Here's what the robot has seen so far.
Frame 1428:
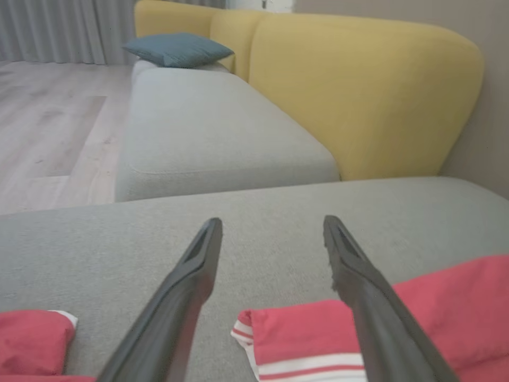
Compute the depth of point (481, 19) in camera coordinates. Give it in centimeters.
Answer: 65
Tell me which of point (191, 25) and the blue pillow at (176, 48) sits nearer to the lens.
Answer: blue pillow at (176, 48)
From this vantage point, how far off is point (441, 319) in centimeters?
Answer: 23
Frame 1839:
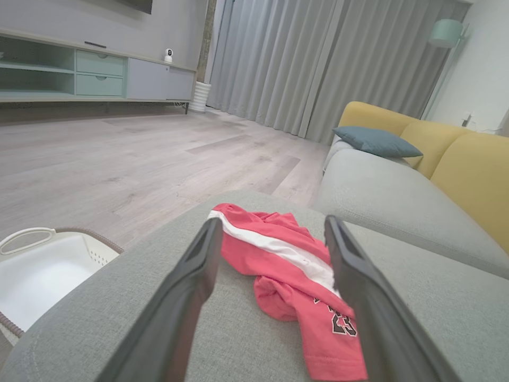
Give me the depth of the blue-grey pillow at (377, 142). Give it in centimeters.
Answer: 169
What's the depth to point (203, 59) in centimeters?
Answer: 341
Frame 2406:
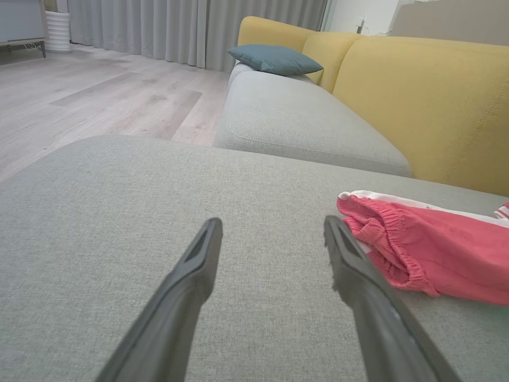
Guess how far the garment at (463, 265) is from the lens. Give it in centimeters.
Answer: 22
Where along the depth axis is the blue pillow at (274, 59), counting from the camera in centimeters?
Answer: 163
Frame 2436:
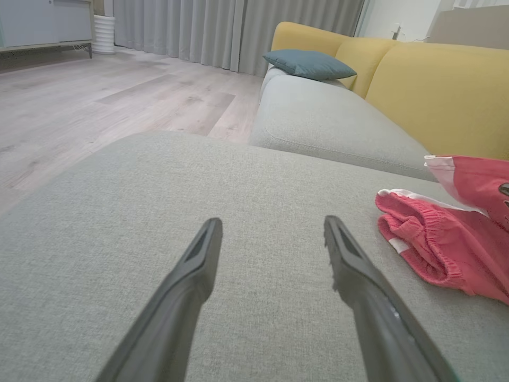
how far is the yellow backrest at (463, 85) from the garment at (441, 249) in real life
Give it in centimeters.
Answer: 81
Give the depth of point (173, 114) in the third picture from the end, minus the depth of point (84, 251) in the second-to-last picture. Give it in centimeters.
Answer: 280
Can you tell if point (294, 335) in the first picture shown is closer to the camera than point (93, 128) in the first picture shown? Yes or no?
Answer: Yes.
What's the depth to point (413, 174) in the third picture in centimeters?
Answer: 76
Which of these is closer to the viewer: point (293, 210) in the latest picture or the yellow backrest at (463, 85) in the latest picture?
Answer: point (293, 210) in the latest picture
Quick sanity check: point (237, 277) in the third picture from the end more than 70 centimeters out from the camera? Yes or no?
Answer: No.
